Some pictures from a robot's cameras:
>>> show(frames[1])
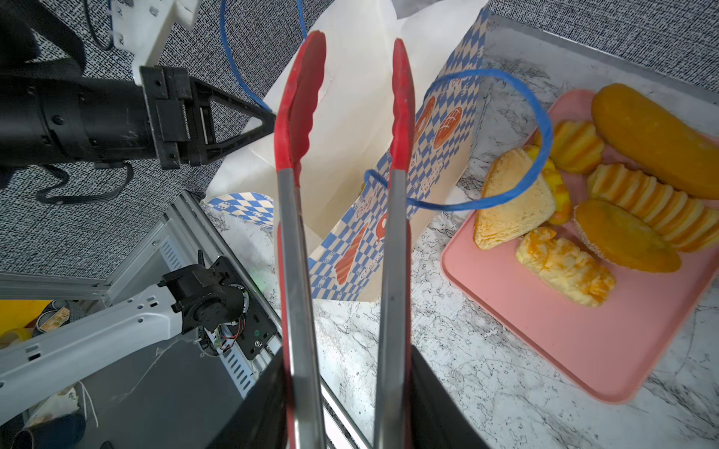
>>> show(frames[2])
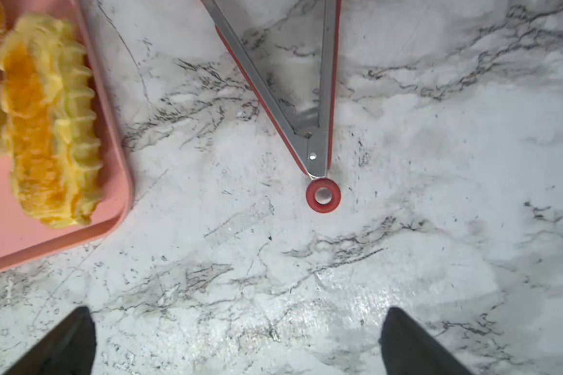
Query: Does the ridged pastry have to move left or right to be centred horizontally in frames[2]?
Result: right
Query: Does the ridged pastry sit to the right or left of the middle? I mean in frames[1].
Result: right
